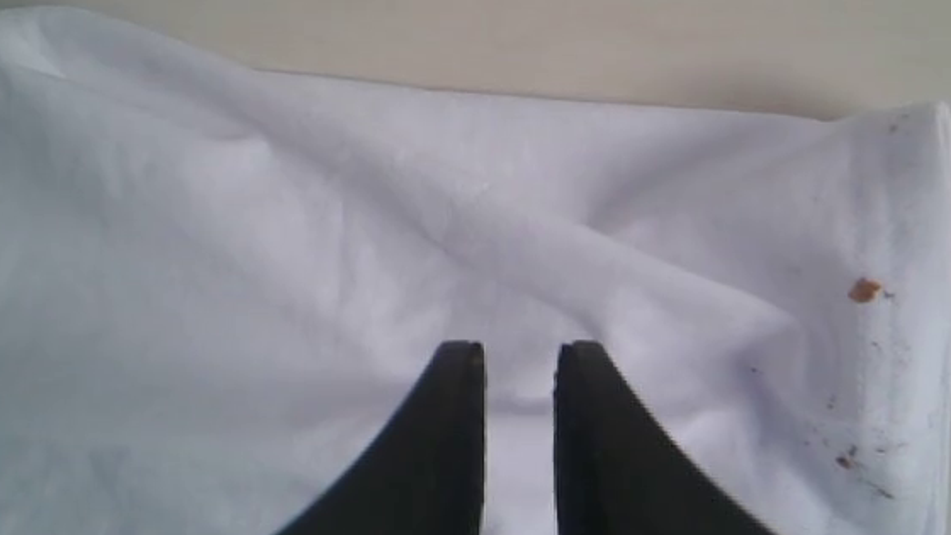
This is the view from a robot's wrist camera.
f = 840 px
Tell the distance of the fingers tips to the T-shirt at (320,238).
A. 16.7 cm
B. 33.1 cm
C. 4.3 cm
D. 8.4 cm
Answer:
A. 16.7 cm
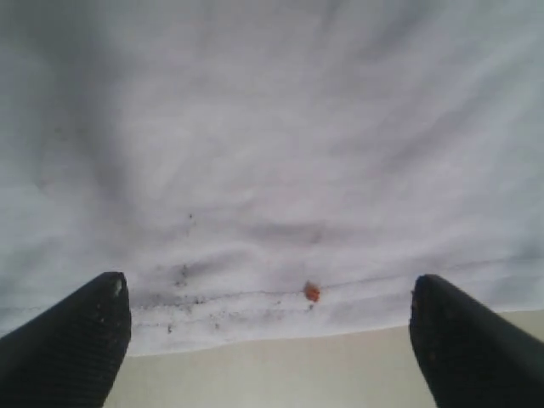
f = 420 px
Tell the distance of the fingers tips to the hem at (238,314).
A. 0.6 cm
B. 4.0 cm
C. 2.1 cm
D. 1.2 cm
Answer:
B. 4.0 cm
